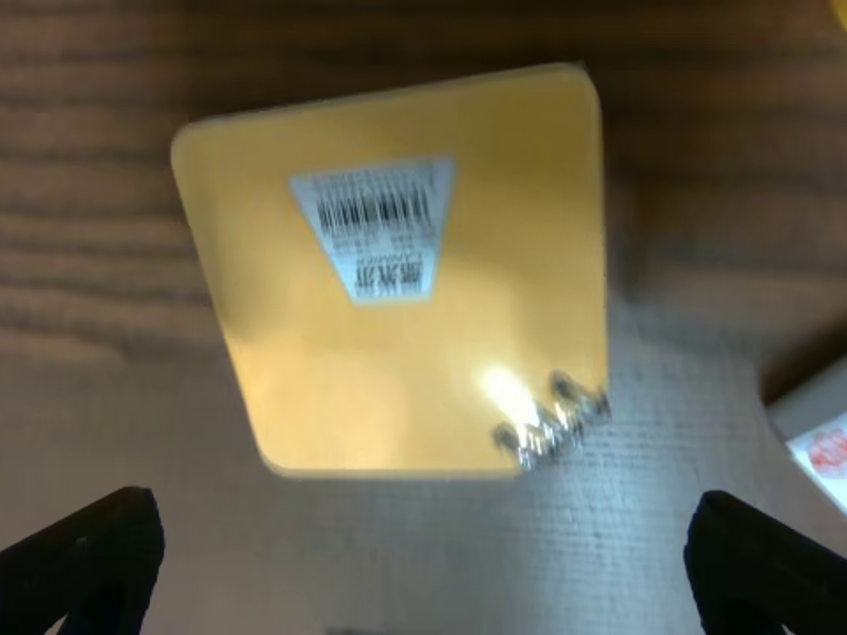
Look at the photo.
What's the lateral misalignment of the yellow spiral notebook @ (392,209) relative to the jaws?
left: 0.4 cm

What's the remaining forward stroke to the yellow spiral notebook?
about 3.3 cm

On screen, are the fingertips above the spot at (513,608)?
yes

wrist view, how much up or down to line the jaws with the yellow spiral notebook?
up: 4.4 cm

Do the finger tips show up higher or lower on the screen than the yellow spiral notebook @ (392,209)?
lower

